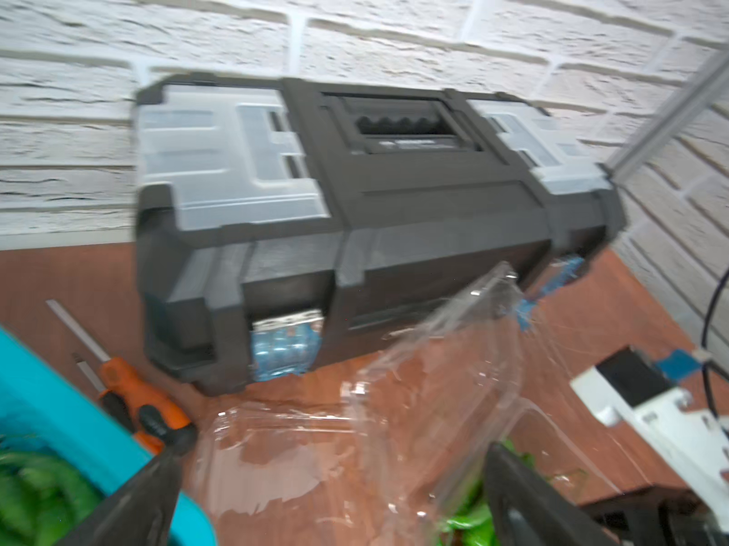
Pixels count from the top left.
[INFO] the orange-and-black screwdriver at (141, 401) lateral displacement (centimeters): 15.6 left
[INFO] axial distance tip to the orange-and-black screwdriver at (141, 401) (centimeters): 11.6
